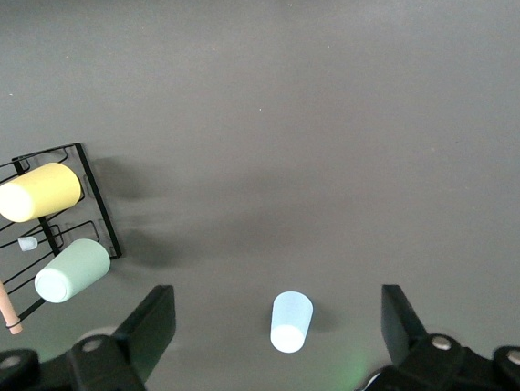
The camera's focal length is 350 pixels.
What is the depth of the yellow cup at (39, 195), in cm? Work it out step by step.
True size: about 6.8 cm
Edges: (31, 171), (45, 214)
Size in pixels = sqrt((45 - 31)^2 + (214 - 171)^2) = 45 px
Depth = focal length * true size / size in pixels = 350 * 6.8 / 45 = 52.9 cm
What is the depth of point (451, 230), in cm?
59.4
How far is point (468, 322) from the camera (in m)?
0.645
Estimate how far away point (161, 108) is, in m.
0.581
